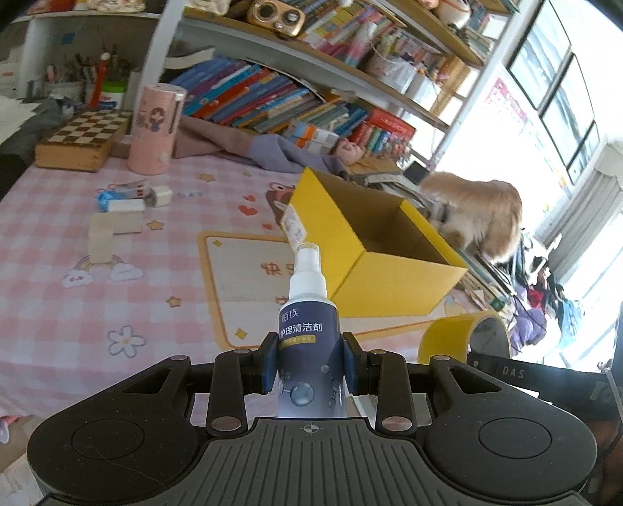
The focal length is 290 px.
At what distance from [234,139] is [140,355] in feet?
1.809

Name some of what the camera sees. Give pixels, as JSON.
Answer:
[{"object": "grey curtain", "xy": [584, 217]}]

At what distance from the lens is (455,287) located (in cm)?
66.3

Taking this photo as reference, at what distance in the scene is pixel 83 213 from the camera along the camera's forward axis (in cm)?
32.6

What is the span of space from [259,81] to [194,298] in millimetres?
650

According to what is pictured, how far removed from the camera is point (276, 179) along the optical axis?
67.8cm

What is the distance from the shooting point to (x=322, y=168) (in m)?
0.808

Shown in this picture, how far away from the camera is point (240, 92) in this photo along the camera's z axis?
2.204ft

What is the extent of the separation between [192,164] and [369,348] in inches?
19.96

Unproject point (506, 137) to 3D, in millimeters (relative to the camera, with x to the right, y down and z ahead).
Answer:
(1218, -825, 1407)

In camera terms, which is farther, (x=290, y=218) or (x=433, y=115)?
(x=433, y=115)

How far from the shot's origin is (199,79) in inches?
23.92

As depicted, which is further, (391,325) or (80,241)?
(391,325)

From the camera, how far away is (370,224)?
0.599 meters

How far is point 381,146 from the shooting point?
92.3cm

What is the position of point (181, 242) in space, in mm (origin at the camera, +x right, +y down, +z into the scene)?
(-186, -36, 381)

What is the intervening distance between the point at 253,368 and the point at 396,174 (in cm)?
85.9

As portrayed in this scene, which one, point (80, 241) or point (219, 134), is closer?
point (80, 241)
